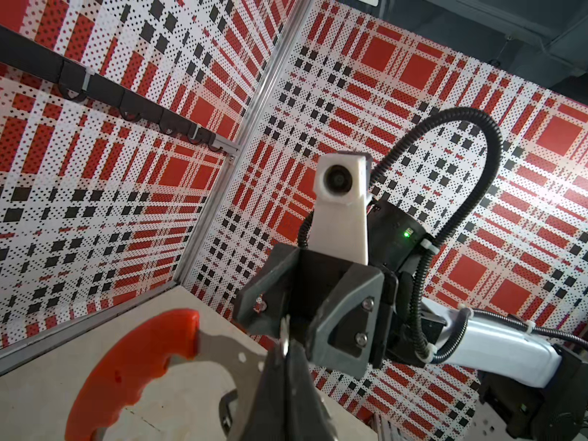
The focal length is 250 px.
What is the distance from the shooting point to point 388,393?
2.461 ft

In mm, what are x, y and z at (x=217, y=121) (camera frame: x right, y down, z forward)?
(-199, -241, 636)

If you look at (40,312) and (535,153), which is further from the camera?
(535,153)

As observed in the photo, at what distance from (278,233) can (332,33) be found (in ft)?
1.845

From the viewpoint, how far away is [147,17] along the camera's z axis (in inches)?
14.11

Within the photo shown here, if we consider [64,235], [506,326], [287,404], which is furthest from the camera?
[64,235]

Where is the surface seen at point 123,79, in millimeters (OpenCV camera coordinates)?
(-266, -205, 374)

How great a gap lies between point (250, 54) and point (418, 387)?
0.966 m

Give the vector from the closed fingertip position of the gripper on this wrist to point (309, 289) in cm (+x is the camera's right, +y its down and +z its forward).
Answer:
(1.6, 0.0, 10.0)

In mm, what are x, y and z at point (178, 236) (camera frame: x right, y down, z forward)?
(-358, 47, 756)

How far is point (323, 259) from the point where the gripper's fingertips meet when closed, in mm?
103

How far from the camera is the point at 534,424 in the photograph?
321 mm

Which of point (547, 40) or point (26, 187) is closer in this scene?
point (26, 187)

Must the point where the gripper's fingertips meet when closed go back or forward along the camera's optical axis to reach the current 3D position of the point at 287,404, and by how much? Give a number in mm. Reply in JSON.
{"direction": "back", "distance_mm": 28}

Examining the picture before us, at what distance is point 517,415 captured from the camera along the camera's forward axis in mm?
334

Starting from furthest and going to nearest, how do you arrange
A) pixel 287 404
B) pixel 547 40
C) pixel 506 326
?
1. pixel 547 40
2. pixel 506 326
3. pixel 287 404

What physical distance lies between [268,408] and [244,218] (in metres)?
0.755

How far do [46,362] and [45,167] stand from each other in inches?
12.72

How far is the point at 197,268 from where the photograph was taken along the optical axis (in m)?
0.851

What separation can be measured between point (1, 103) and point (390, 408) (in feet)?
3.340

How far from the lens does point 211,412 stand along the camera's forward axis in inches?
19.67

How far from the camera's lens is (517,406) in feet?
1.086

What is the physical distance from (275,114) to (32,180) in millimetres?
579

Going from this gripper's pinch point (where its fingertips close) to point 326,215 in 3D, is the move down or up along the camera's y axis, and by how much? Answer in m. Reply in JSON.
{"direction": "up", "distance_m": 0.054}

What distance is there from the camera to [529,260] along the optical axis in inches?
25.69

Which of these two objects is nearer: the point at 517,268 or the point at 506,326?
the point at 506,326

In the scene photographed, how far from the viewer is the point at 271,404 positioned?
0.220 ft
